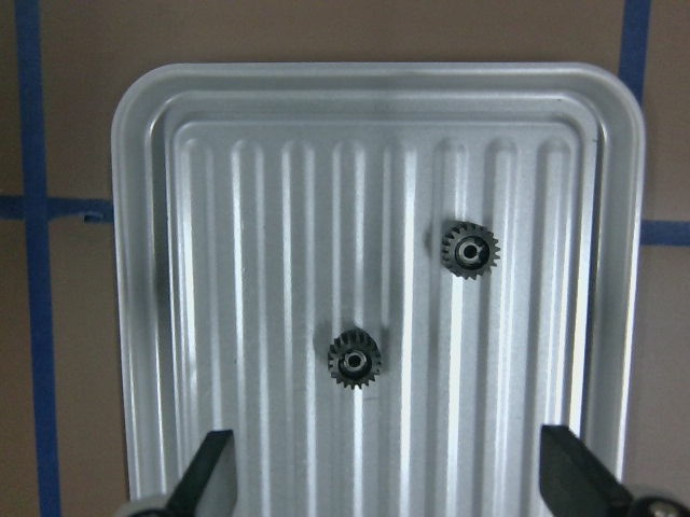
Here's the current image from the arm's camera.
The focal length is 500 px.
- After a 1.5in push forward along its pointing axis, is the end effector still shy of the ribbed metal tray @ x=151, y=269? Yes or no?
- yes
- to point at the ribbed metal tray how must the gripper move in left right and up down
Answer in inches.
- left by 3.7in, up by 1.9in
